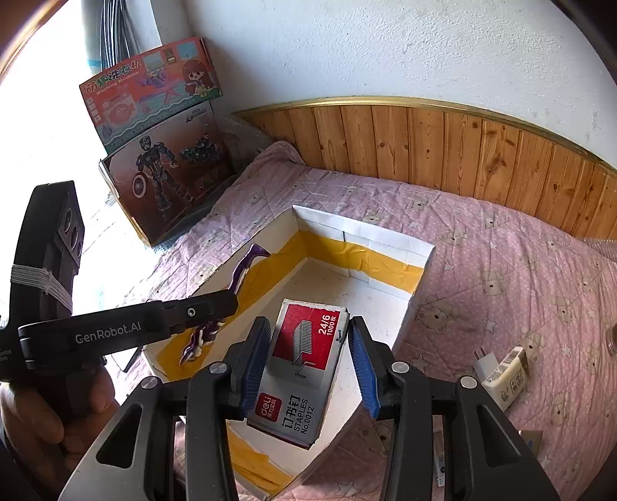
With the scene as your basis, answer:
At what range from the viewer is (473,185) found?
455 millimetres

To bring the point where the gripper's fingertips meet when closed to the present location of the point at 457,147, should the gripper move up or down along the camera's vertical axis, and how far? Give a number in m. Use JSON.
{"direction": "up", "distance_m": 0.299}

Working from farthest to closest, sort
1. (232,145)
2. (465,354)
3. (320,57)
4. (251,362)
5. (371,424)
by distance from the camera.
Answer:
(232,145) > (320,57) > (465,354) > (371,424) > (251,362)

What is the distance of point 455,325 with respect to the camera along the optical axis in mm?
287

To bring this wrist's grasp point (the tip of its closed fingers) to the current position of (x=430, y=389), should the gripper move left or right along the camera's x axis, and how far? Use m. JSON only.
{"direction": "right", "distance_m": 0.042}

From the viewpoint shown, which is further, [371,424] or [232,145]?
[232,145]

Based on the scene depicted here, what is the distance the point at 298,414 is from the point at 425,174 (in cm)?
60.2

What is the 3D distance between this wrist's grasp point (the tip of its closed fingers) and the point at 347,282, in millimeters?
262

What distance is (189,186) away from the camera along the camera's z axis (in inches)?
27.93

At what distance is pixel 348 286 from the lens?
378mm

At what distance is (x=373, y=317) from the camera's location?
0.330 metres

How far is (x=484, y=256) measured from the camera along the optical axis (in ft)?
1.159

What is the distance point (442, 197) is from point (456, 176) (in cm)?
7.0

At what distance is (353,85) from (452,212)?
0.390 m

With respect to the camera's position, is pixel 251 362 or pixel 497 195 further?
pixel 497 195

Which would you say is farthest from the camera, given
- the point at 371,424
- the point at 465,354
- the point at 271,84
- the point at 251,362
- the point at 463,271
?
the point at 271,84

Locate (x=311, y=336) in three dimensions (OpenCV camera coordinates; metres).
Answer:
(0.002, 0.035, 0.109)

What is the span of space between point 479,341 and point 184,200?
85.7 cm

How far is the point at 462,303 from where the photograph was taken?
1.005 feet

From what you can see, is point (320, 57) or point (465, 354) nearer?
point (465, 354)

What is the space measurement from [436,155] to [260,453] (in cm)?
66.2

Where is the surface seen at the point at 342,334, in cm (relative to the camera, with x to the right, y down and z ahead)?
(1.6, 3.4, 10.7)

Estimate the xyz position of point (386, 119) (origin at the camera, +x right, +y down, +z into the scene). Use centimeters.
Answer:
(19.0, -34.7, 48.2)

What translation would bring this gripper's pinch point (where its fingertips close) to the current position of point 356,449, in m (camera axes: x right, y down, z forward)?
(0.054, 0.182, 0.079)

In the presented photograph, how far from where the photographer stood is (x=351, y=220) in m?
0.304

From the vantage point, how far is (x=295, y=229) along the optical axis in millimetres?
386

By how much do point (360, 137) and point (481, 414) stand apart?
644mm
